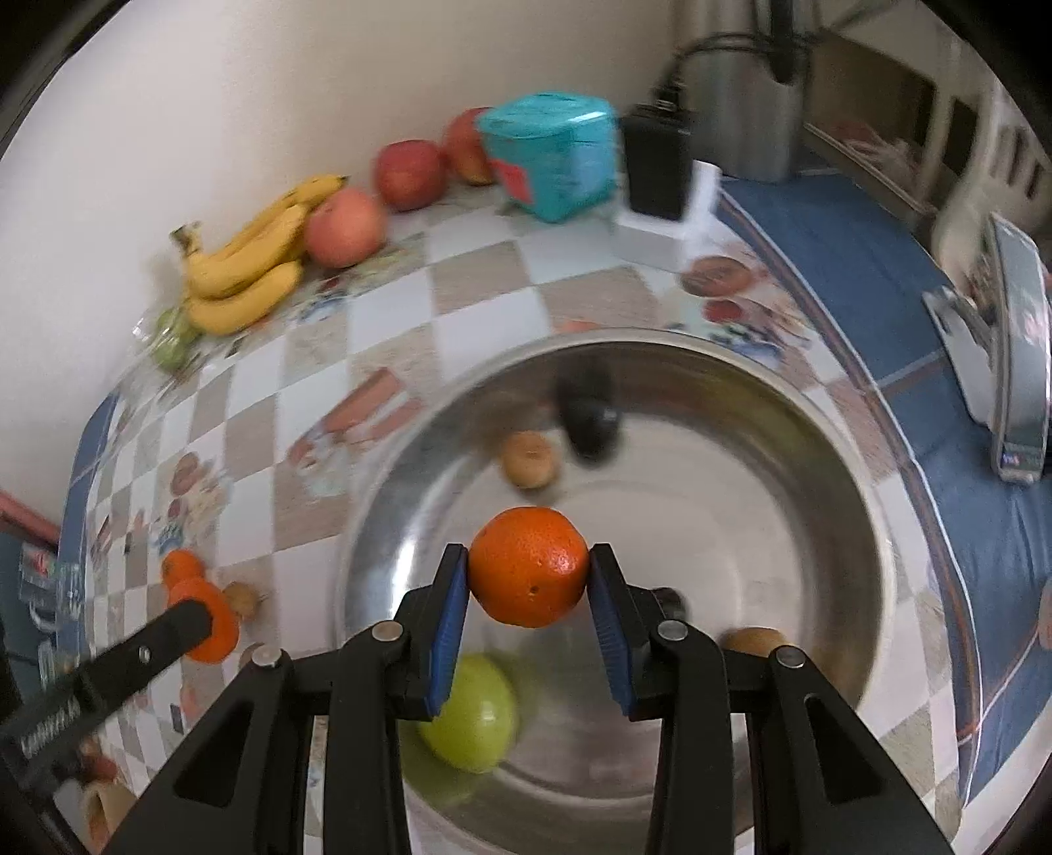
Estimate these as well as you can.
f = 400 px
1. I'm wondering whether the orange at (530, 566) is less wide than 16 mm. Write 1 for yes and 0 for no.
0
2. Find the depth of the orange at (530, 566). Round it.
Roughly 11 cm.
